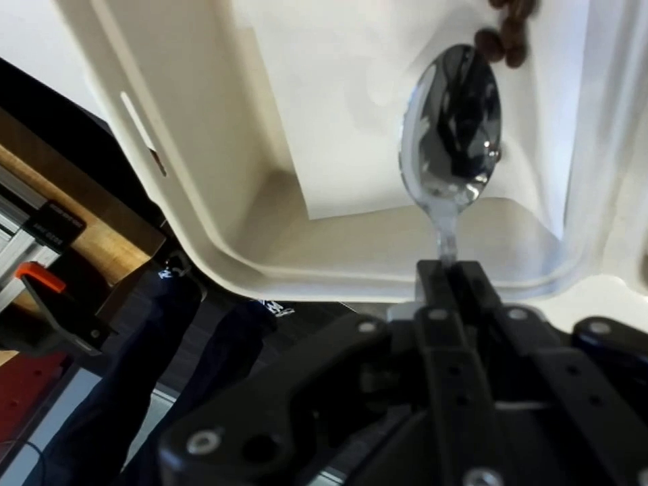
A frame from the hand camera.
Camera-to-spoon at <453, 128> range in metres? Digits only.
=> 0.155
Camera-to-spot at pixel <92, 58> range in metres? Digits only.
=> 0.164
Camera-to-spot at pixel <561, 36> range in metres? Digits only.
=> 0.154
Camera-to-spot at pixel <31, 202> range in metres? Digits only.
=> 0.457
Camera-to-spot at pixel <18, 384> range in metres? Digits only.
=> 2.716
